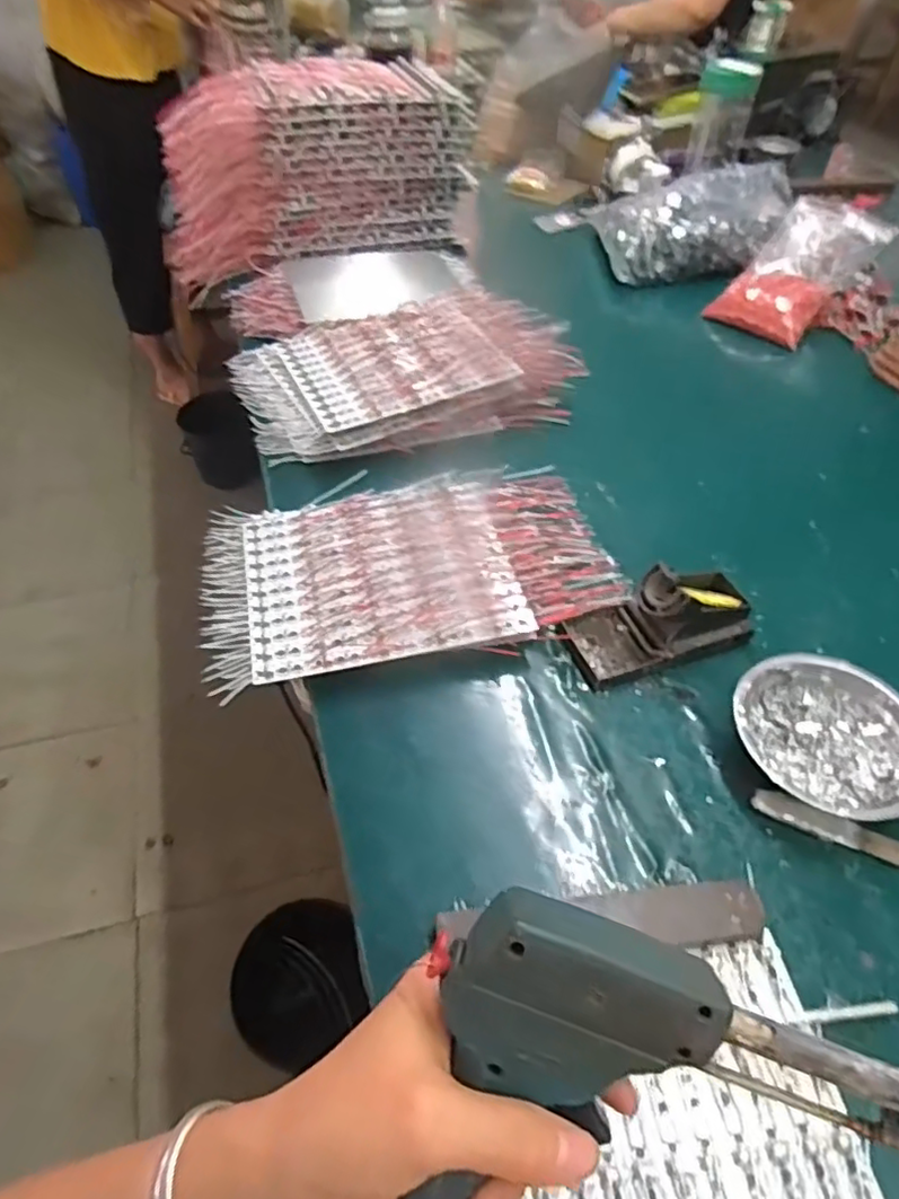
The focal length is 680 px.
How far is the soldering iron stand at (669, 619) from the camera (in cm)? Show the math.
Edge pixels: (566, 648), (739, 591)
Physical size ≈ 15.0 cm
Size in the image = √((739 − 566)² + (648 − 591)²) = 182 px
Depth = focal length × physical size / size in the image = 680 × 15.0 / 182 = 56.0 cm
